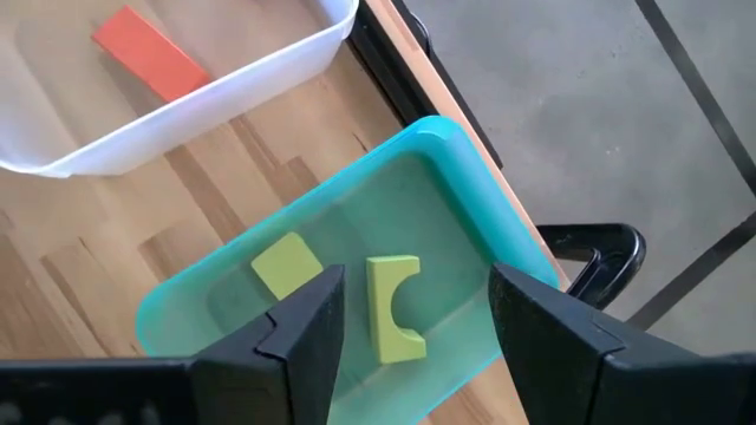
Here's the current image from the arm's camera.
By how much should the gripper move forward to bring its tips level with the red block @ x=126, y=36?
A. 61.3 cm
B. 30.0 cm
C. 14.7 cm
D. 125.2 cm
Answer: C
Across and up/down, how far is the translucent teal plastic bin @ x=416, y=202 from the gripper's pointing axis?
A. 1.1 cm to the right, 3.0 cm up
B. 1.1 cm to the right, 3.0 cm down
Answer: B
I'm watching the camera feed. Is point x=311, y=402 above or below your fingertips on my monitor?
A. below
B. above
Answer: A
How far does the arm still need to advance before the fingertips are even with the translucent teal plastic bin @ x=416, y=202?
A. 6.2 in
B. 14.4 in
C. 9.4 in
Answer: A
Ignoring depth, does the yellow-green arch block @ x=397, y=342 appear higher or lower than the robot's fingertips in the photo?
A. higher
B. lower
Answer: B
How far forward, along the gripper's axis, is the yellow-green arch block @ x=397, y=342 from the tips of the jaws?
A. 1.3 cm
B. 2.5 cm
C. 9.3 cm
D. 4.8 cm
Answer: C
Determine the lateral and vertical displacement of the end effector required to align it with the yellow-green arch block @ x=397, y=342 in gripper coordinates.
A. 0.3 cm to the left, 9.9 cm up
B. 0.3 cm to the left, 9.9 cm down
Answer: B
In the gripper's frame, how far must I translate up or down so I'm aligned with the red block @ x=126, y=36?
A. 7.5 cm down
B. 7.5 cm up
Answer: B
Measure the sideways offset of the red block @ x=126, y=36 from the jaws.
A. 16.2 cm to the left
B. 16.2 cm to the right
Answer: A
